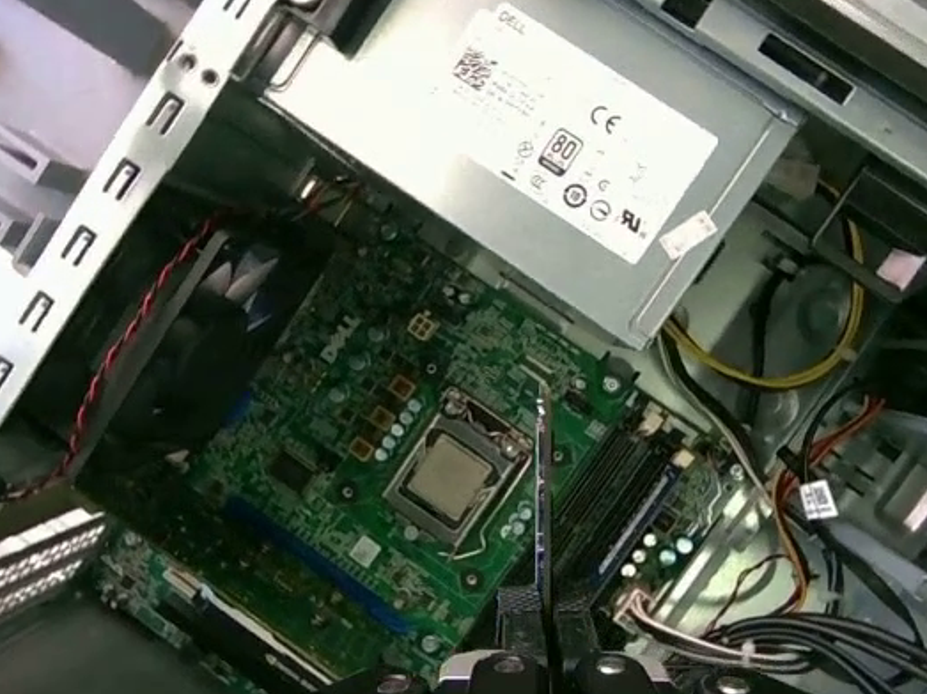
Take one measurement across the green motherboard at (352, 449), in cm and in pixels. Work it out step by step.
Real size ≈ 17.6 cm
Endpoints: (239, 604), (477, 282)
Apparent size = √((477 − 239)² + (604 − 282)²) = 400 px
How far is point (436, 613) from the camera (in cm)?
34.7
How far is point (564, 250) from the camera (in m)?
0.200
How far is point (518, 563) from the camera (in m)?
0.340
